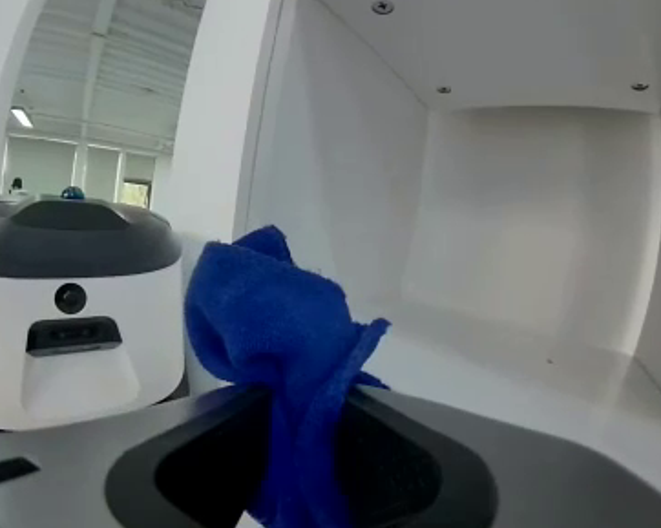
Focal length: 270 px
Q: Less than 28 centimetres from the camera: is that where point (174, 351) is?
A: No
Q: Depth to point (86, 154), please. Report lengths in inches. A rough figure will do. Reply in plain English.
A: The depth of point (86, 154) is 145 inches.
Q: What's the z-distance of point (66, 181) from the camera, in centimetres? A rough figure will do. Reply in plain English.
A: Point (66, 181) lies at roughly 351 centimetres from the camera.
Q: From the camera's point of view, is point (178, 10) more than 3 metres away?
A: No
